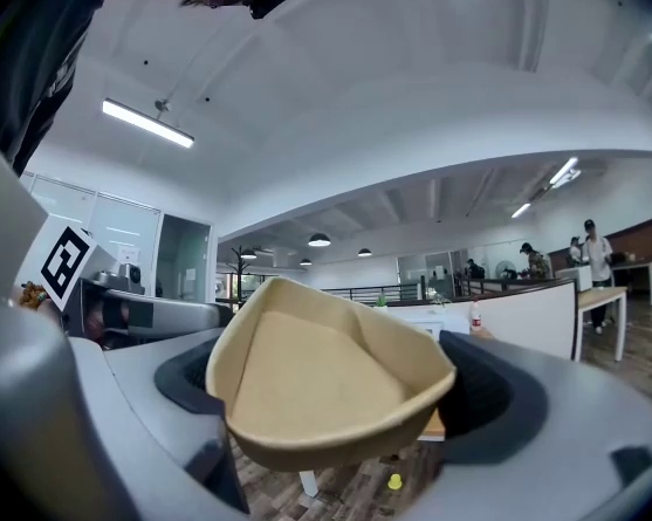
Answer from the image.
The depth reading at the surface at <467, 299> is 1.1 metres.
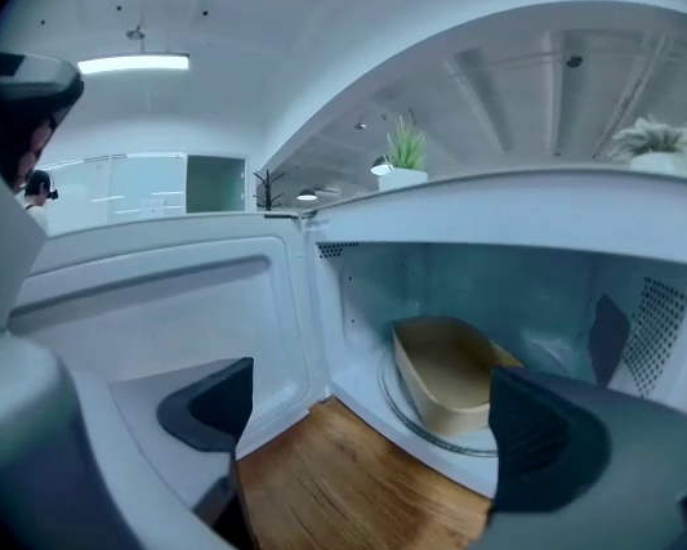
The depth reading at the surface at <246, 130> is 2.6 metres.
